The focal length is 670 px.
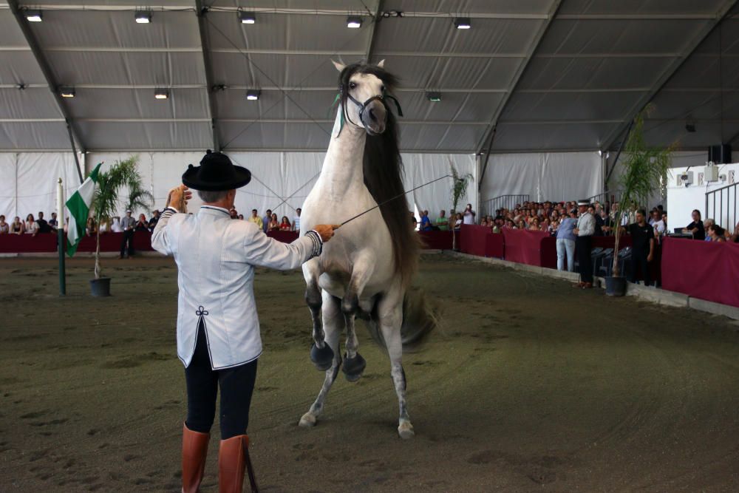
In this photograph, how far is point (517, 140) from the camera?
24.4 meters

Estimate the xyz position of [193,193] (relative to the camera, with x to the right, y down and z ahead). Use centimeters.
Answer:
(-504, -153, 1916)

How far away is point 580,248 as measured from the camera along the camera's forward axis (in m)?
12.6

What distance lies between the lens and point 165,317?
9.30m

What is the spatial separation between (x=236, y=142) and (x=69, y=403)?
19.6 m

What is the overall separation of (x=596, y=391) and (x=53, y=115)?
2101 cm

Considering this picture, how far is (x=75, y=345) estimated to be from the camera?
287 inches

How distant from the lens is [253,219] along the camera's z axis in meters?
19.8

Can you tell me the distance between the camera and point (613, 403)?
4.90 m

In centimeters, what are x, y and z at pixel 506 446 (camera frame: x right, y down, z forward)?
(82, 119, 397)

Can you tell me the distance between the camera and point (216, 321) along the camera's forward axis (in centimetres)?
296

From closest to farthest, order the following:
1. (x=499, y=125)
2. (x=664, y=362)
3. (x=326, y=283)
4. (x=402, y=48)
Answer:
1. (x=326, y=283)
2. (x=664, y=362)
3. (x=402, y=48)
4. (x=499, y=125)

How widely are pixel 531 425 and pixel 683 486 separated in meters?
1.17

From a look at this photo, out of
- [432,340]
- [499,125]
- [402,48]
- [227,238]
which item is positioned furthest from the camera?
[499,125]

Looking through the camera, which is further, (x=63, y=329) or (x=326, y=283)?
(x=63, y=329)

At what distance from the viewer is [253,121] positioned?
883 inches

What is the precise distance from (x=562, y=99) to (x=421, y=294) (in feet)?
60.9

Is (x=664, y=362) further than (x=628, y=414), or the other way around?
(x=664, y=362)

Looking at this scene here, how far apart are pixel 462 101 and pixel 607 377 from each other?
1726 cm

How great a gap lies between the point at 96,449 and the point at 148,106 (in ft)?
63.0

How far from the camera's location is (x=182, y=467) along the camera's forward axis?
312 cm

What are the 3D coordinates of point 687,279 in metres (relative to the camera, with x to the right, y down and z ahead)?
(4.79, 0.49, 10.05)

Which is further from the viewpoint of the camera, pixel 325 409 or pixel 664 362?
pixel 664 362
